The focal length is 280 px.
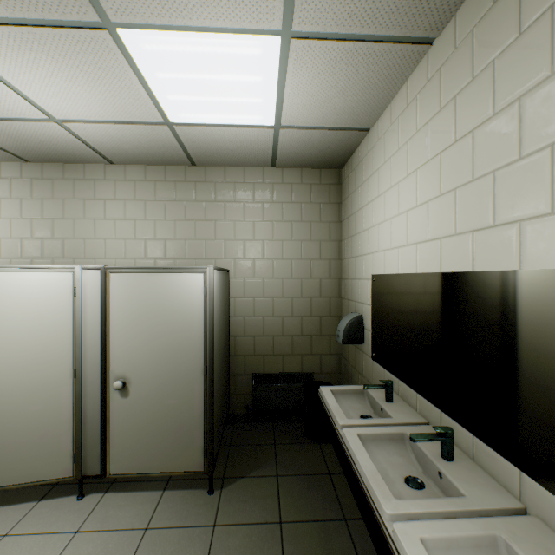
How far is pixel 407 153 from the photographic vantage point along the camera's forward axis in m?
2.00

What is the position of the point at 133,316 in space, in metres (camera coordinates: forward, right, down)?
(2.37, -1.22, 0.34)

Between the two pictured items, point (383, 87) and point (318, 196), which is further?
point (318, 196)

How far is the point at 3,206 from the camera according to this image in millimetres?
3443

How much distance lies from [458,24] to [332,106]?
97 centimetres

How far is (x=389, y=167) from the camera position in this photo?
7.44 ft

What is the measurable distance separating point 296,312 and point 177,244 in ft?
5.80

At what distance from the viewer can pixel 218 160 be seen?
338cm

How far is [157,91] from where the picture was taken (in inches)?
83.4

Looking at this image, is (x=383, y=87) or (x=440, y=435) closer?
(x=440, y=435)

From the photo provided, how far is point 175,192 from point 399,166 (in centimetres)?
267

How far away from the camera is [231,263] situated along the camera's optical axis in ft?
11.8

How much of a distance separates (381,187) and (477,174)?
113 centimetres

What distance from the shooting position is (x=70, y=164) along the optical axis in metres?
3.49

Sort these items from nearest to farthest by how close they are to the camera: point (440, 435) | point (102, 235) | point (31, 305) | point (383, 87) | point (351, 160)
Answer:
point (440, 435) → point (383, 87) → point (31, 305) → point (351, 160) → point (102, 235)

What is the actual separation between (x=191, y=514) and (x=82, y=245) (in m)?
3.16

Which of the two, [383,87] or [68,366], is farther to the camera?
[68,366]

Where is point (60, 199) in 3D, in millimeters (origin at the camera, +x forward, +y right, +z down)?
(3479, -2723, -973)

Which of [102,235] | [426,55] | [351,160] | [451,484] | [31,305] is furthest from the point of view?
[102,235]

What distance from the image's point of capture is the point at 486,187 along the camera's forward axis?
4.22 feet

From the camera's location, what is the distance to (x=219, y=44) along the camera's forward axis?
1691 millimetres

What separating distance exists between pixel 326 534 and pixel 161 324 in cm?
202

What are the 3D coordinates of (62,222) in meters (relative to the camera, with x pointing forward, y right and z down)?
(3.48, -2.70, -0.69)
